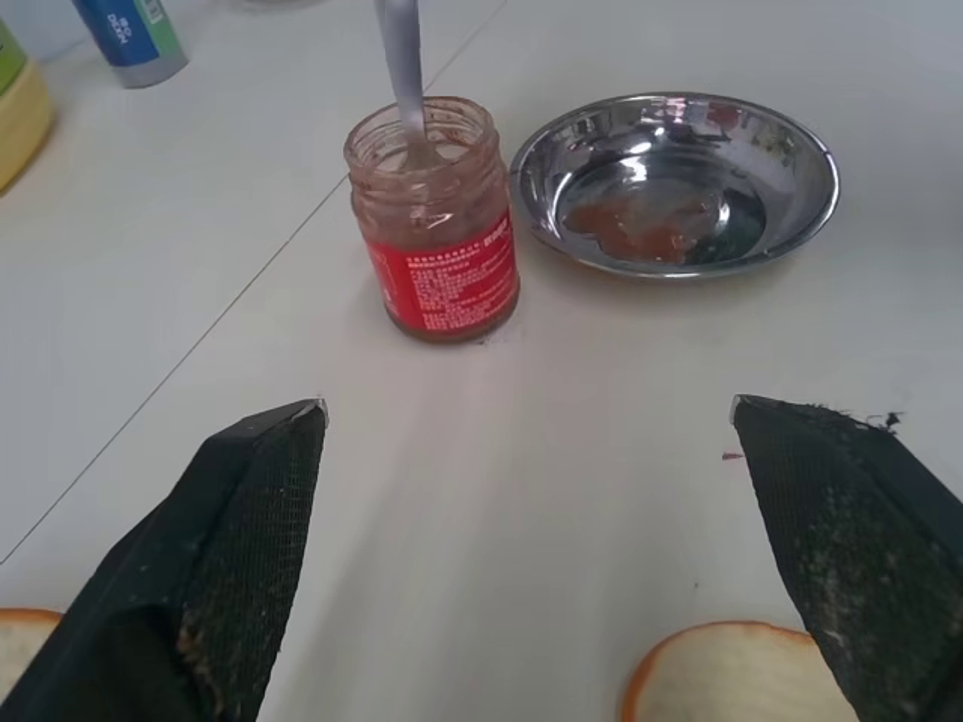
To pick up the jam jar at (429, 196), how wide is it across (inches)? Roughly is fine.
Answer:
About 2 inches.
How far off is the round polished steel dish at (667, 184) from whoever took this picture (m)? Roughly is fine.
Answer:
Around 0.29 metres.
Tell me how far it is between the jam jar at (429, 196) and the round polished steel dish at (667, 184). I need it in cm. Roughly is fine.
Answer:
15 centimetres or so.
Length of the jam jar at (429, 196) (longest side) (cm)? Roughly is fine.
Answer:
I'd say 8 centimetres.
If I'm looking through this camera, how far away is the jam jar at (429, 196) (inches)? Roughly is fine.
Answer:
Approximately 8 inches.
